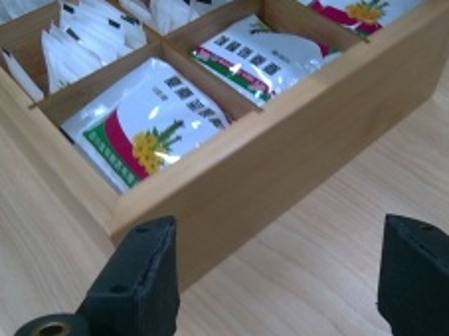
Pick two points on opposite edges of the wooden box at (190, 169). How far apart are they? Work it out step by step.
Real span ≈ 13.0 cm
Endpoints: (190, 24), (190, 281)
Apparent span = 281 - 24 = 257 px
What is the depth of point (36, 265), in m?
0.225
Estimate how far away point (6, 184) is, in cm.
25.6
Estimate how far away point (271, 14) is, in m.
0.237
